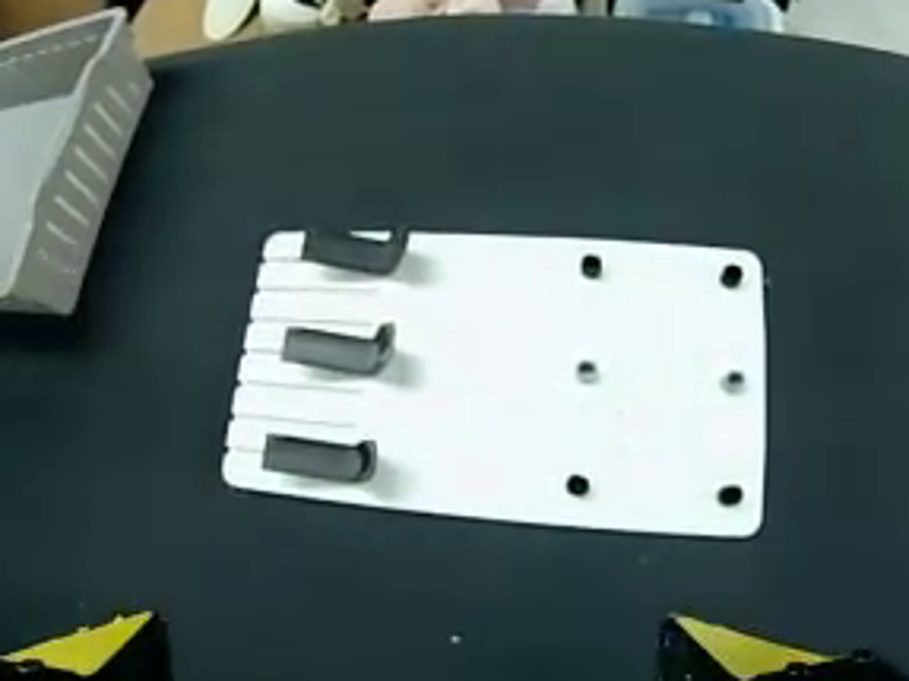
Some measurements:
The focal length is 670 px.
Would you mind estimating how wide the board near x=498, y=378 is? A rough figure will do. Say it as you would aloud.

sixteen centimetres

